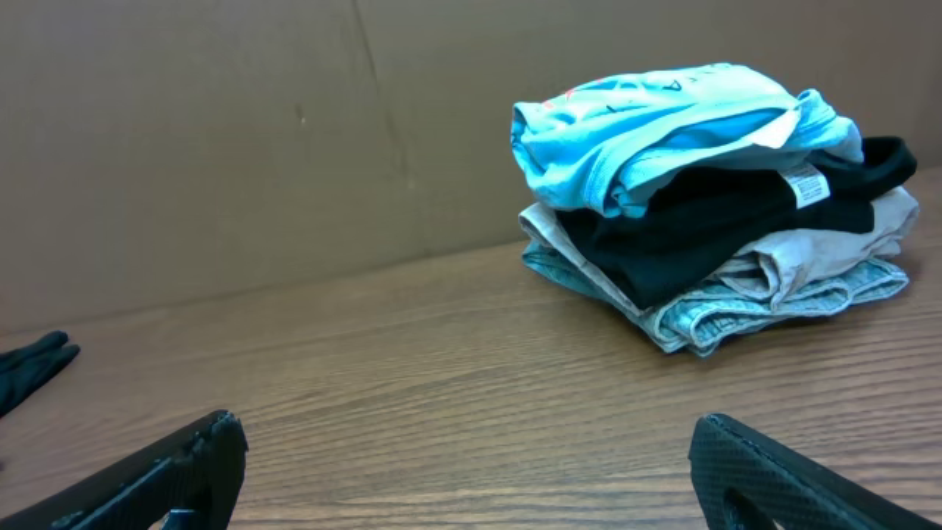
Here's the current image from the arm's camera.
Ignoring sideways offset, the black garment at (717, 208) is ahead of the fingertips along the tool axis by 0.24 meters.
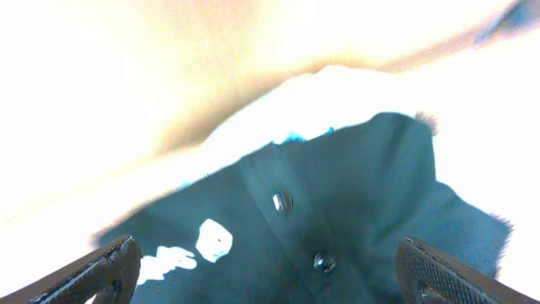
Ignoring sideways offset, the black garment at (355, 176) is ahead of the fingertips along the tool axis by 0.08 meters.
